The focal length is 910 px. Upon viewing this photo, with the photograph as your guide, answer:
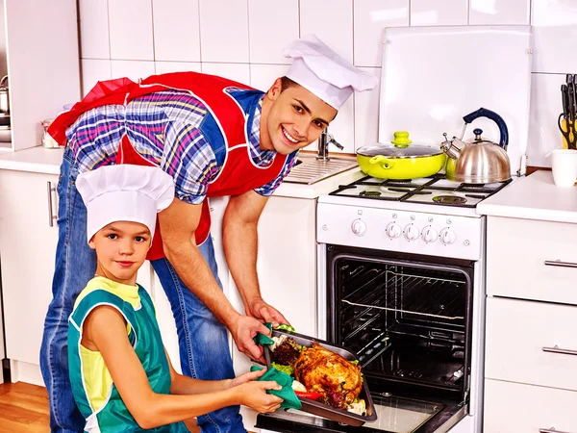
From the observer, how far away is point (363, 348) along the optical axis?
110 inches

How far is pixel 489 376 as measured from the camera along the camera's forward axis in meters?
2.54

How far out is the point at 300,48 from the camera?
204cm

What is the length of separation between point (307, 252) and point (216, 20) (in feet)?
3.55

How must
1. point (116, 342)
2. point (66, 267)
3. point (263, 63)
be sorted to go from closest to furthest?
point (116, 342), point (66, 267), point (263, 63)

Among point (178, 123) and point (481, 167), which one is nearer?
point (178, 123)

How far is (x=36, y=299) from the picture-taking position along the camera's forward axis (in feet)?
10.7

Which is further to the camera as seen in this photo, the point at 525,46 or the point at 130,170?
the point at 525,46

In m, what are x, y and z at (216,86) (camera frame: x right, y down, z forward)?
(-0.17, -0.31, 2.16)

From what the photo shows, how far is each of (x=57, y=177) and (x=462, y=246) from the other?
1426mm

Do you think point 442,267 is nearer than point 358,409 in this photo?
No

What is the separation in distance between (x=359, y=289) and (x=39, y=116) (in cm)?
146

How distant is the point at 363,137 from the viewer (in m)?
3.19

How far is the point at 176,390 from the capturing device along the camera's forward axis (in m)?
2.05

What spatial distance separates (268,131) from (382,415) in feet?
2.71

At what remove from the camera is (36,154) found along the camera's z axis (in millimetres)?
3285

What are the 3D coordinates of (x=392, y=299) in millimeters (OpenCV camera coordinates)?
(335, 267, 2916)

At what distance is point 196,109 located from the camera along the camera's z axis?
2057 mm

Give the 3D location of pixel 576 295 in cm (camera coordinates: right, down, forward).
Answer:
(76, 21, 238)

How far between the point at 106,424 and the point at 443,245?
1089mm

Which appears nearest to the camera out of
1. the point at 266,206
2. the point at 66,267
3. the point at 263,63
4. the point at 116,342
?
the point at 116,342

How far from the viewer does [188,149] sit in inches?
80.0

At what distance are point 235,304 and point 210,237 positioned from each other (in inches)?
16.7
